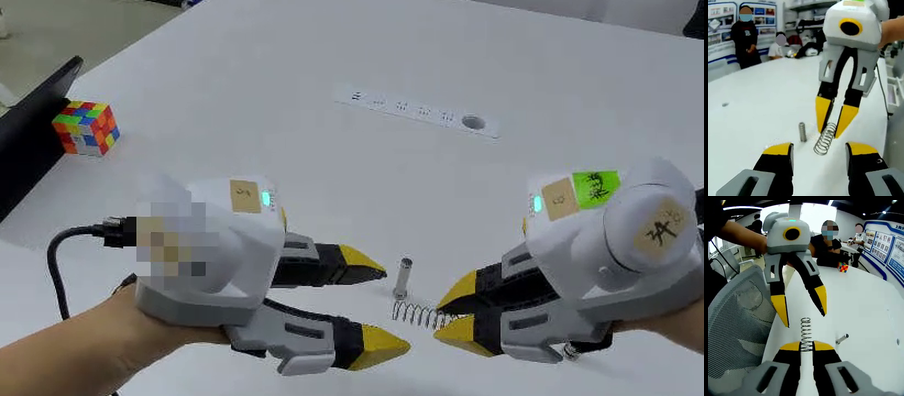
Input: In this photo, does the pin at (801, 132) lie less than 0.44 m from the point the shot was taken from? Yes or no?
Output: yes
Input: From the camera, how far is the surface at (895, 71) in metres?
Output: 1.00 m
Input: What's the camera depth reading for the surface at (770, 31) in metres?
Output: 2.34 m
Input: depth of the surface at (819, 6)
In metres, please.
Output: 2.23 m
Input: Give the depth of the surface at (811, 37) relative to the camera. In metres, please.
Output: 2.69 m
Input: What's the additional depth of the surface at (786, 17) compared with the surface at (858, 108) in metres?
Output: 2.38 m
